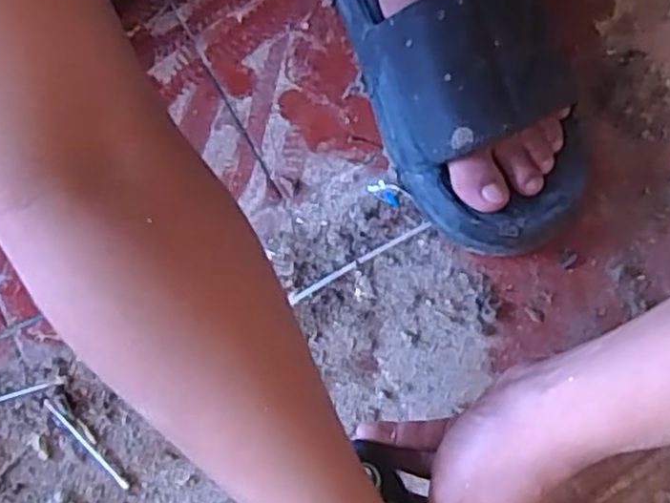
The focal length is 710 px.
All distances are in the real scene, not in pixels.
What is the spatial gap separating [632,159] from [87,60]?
421 mm

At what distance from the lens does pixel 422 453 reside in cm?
38.7

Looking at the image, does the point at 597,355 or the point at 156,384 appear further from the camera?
the point at 597,355

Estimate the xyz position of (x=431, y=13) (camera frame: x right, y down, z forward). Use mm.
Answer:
(57, -143, 451)

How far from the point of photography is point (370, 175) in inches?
19.99

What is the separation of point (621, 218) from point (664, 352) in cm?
27.4

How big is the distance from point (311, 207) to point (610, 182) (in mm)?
215

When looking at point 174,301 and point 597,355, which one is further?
point 597,355

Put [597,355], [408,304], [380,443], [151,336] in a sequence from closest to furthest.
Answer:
[151,336] < [597,355] < [380,443] < [408,304]

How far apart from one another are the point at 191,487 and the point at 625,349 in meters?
0.263

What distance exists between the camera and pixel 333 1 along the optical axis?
0.546 m

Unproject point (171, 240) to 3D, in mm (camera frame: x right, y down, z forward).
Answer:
(-63, -4, 267)

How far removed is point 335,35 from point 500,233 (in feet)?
0.645

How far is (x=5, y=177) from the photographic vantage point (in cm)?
23.1

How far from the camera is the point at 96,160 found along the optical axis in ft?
0.809

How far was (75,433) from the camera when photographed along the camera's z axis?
1.362ft

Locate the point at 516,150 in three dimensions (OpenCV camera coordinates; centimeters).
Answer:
(11.6, -6.4, 47.9)

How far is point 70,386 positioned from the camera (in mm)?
428

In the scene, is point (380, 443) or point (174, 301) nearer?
point (174, 301)

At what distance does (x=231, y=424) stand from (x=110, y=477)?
0.182 meters

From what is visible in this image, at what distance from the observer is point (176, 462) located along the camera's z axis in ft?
1.382

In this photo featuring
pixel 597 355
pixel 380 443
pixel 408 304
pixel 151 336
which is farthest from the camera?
pixel 408 304

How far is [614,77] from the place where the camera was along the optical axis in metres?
0.556
